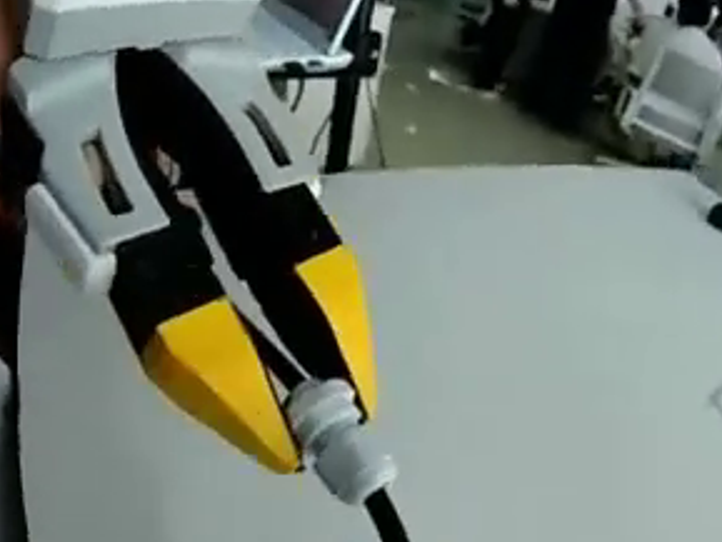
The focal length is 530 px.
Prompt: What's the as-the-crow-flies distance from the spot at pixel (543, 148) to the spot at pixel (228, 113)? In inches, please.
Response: I'd say 119.7 inches.

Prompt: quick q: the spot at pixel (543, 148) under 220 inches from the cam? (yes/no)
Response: Yes

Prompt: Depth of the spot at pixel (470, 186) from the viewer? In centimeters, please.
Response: Maybe 66.9 centimeters.

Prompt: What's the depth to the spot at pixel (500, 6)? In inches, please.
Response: I'd say 134.5 inches.

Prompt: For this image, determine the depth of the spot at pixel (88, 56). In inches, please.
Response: The spot at pixel (88, 56) sits about 4.7 inches away.

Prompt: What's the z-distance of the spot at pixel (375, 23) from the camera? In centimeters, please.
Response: Around 183.5 centimeters.

